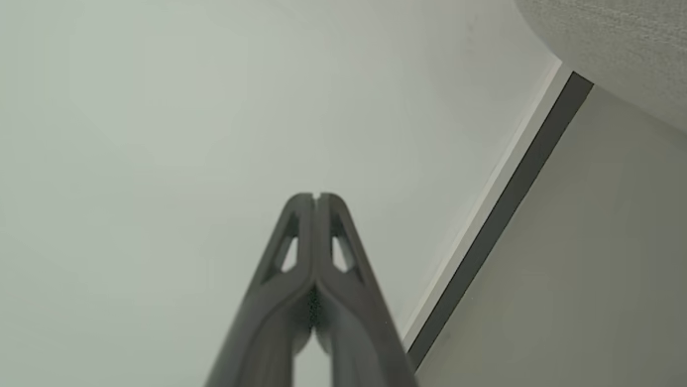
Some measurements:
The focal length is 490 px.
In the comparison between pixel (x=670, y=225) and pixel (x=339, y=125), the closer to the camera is pixel (x=670, y=225).
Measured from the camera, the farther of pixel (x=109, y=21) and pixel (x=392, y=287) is pixel (x=392, y=287).
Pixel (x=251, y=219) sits 0.728 m from the camera.
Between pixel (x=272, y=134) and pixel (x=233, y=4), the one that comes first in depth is pixel (x=233, y=4).
